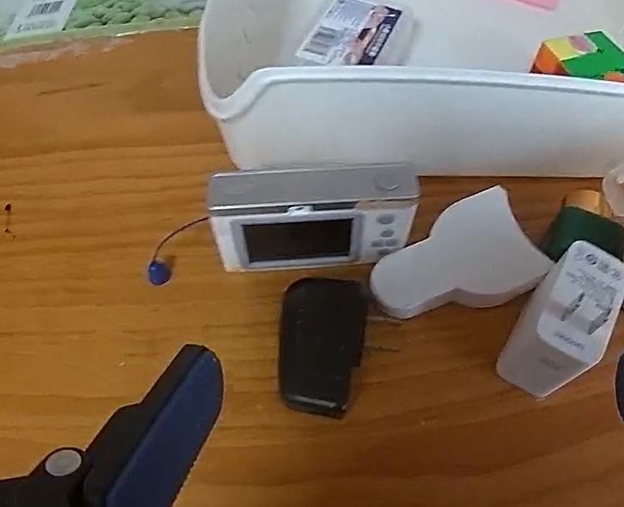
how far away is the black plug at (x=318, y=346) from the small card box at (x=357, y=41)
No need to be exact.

roughly 18 cm

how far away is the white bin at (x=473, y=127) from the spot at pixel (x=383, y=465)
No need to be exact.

roughly 16 cm

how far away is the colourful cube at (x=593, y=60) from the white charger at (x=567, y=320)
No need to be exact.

roughly 17 cm

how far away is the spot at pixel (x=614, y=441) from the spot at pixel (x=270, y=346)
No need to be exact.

roughly 17 cm

